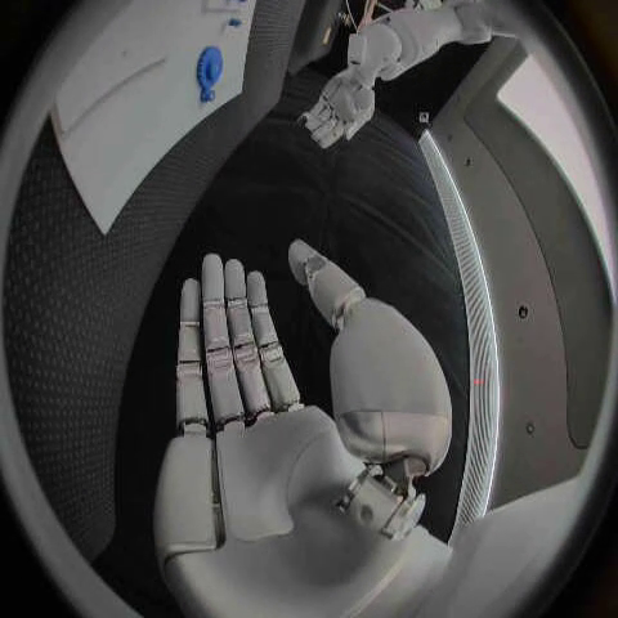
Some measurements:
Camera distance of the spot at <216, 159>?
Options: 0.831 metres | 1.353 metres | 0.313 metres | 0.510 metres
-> 0.313 metres
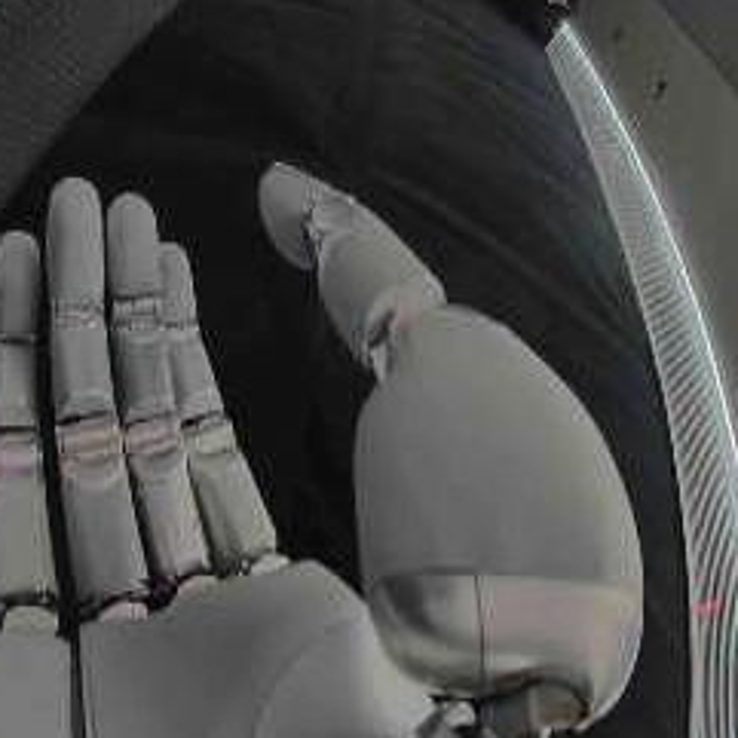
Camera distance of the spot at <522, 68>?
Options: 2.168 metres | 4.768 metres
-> 2.168 metres
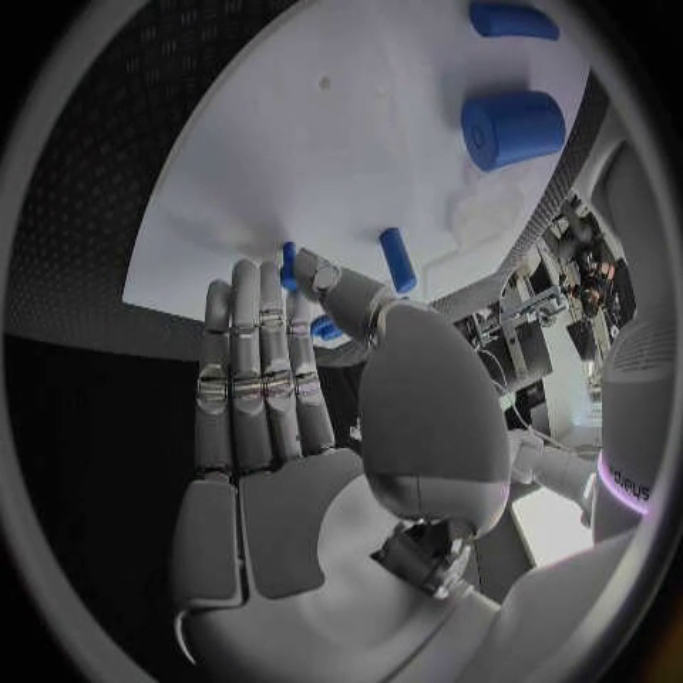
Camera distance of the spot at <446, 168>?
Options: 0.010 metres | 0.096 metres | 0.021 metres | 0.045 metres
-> 0.096 metres
